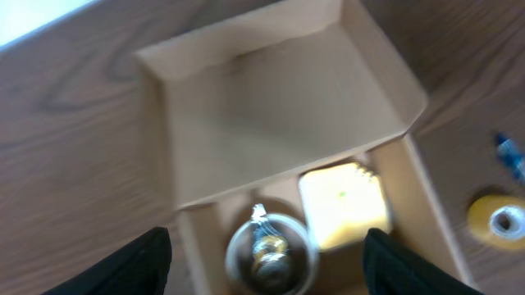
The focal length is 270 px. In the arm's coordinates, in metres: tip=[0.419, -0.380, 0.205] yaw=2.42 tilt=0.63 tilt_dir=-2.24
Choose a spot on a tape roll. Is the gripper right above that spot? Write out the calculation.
Tape roll: at (496, 212)
Going straight down, the gripper lands at: (270, 208)
Offset right in the image ≈ 0.232 m
Offset up in the image ≈ -0.001 m
Image right, in the arm's axes = (cos(yaw), sin(yaw)) = (cos(2.42), sin(2.42)) = (-0.751, 0.661)
Image up, in the arm's axes = (-sin(yaw), cos(yaw)) = (-0.661, -0.751)
Move = offset right × image right + offset up × image up = 0.232 × (-0.751, 0.661) + (-0.001) × (-0.661, -0.751) = (-0.174, 0.154) m
New position = tip + move = (0.419, -0.380) + (-0.174, 0.154) = (0.245, -0.226) m
Distance to move = √((-0.174)² + 0.154²) = 0.232 m
Lined up (within 0.02 m)? 0.232 ≥ 0.02, so no
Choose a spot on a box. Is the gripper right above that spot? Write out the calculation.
Box: at (283, 90)
Going straight down, the gripper lands at: (270, 208)
Offset right in the image ≈ 0.012 m
Offset up in the image ≈ 0.107 m
Image right, in the arm's axes = (cos(yaw), sin(yaw)) = (cos(2.42), sin(2.42)) = (-0.751, 0.661)
Image up, in the arm's axes = (-sin(yaw), cos(yaw)) = (-0.661, -0.751)
Move = offset right × image right + offset up × image up = 0.012 × (-0.751, 0.661) + 0.107 × (-0.661, -0.751) = (-0.080, -0.072) m
New position = tip + move = (0.419, -0.380) + (-0.080, -0.072) = (0.339, -0.452) m
Distance to move = √((-0.080)² + (-0.072)²) = 0.108 m
Lined up (within 0.02 m)? 0.108 ≥ 0.02, so no
